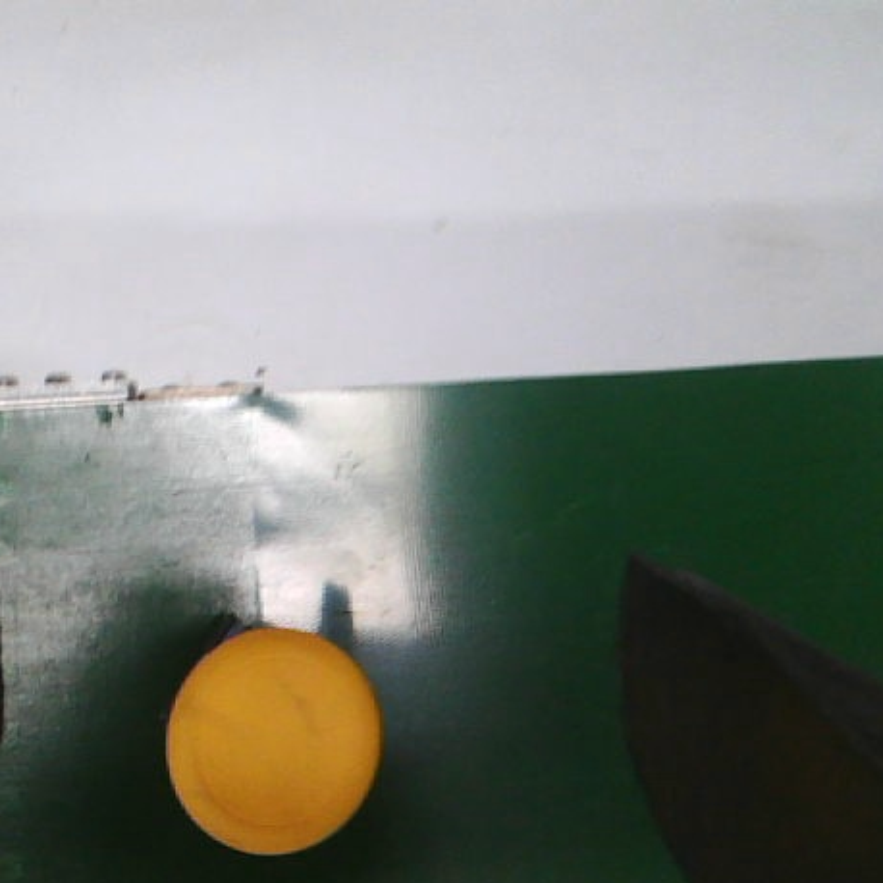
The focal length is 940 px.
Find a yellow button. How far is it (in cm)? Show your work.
Pixel: (274, 737)
Opposite edges: (166, 741), (380, 741)
Size in the image = 380 - 166 = 214 px
Physical size ≈ 3.6 cm
Depth = focal length · physical size / size in the image = 940 · 3.6 / 214 = 15.8 cm
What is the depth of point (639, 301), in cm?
33.7
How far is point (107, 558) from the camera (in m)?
0.238
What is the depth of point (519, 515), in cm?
25.2
